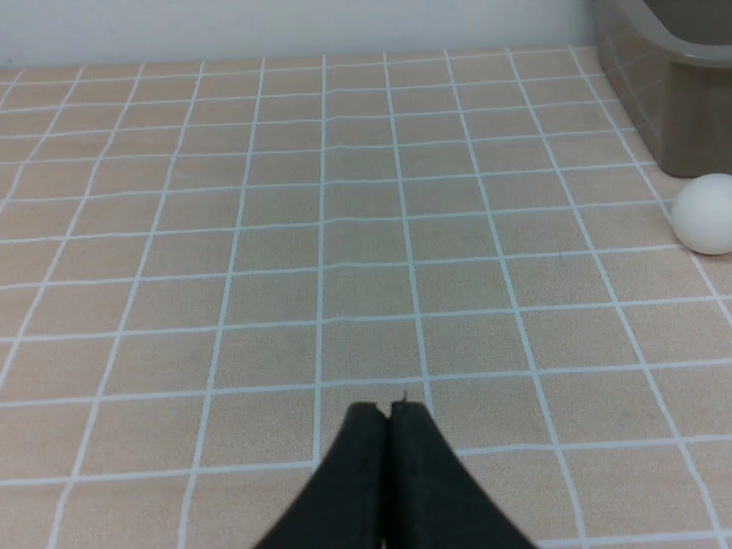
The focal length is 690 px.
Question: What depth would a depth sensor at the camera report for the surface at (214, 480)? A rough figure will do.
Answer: Estimated at 27 centimetres.

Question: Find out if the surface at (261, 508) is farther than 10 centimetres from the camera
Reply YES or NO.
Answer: YES

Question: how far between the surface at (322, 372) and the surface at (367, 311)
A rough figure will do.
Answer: About 4 centimetres, straight-line.

